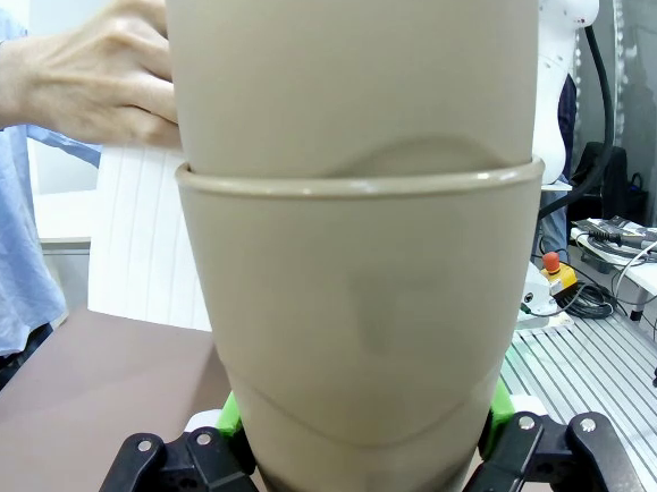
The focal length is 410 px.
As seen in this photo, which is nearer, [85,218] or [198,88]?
[198,88]

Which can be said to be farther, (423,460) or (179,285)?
(179,285)

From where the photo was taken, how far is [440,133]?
55 mm

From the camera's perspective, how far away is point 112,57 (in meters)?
0.17

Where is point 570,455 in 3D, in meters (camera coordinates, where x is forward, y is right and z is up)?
(0.078, 0.058, -0.050)

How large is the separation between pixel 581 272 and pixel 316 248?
1.12 metres

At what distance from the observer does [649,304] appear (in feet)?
2.30

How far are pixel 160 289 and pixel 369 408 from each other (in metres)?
0.17

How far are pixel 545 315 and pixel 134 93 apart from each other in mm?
846

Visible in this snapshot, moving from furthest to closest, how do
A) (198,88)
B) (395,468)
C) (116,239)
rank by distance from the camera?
(116,239) > (395,468) > (198,88)

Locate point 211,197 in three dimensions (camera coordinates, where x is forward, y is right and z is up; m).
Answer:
(0.064, -0.019, 0.008)

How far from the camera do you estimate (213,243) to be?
0.07 m

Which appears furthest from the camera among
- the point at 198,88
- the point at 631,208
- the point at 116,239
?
the point at 631,208

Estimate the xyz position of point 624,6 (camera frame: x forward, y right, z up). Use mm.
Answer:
(2283, 2408, 1940)

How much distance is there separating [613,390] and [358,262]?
0.74 m

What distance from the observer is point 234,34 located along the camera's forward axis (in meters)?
0.05

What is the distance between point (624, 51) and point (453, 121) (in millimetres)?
3745

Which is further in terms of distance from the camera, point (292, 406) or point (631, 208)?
point (631, 208)

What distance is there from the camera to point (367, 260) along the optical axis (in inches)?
2.38

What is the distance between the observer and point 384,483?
83mm

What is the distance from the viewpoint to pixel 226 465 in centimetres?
8.5

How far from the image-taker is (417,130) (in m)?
0.06

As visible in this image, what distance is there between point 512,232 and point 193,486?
3.70 inches
